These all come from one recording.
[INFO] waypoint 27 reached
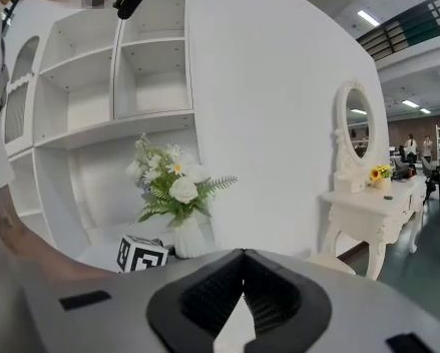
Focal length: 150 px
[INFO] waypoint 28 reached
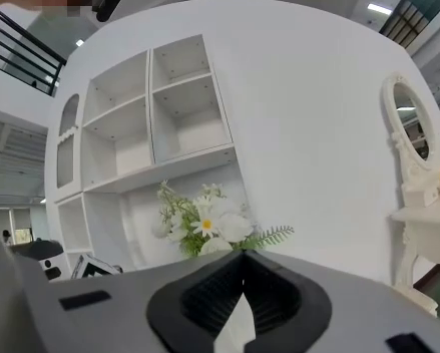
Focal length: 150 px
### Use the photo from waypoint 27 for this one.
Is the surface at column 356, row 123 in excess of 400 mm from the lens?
Yes

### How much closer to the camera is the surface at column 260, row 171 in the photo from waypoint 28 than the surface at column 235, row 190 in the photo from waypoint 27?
125 mm

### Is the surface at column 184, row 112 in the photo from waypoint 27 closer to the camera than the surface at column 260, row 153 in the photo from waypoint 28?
Yes

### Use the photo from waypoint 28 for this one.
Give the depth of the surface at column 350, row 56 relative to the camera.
About 662 mm

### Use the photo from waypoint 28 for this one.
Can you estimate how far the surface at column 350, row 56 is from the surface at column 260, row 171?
About 1101 mm

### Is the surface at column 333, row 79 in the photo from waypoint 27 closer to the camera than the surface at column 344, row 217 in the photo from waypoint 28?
No

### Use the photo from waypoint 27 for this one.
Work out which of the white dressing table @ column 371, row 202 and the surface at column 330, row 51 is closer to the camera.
The white dressing table @ column 371, row 202

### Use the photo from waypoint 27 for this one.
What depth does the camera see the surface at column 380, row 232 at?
About 525 mm

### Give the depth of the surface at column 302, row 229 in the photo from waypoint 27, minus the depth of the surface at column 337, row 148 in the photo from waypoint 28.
311 mm

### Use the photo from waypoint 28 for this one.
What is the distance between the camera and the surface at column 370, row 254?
About 542 mm

